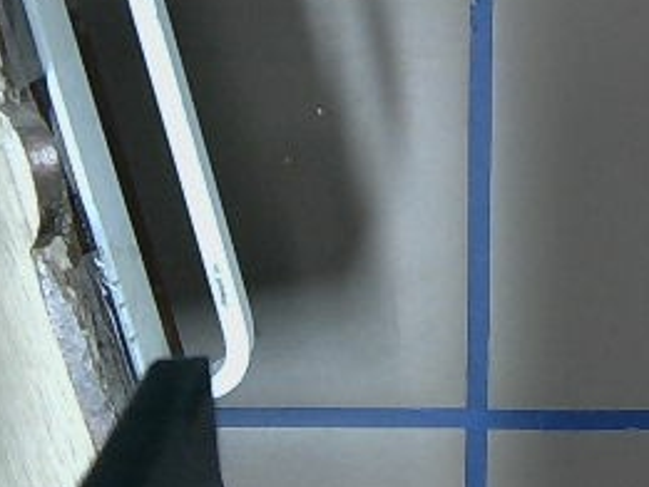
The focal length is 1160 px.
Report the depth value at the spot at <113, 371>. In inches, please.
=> ~13.7 inches
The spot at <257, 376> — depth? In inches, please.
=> ~21.4 inches
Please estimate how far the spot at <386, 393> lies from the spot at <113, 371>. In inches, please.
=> ~8.3 inches
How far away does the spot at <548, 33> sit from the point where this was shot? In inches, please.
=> ~18.5 inches
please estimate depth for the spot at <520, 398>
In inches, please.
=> ~20.8 inches
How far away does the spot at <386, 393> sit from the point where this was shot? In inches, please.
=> ~21.2 inches
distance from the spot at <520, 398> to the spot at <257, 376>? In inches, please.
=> ~4.7 inches
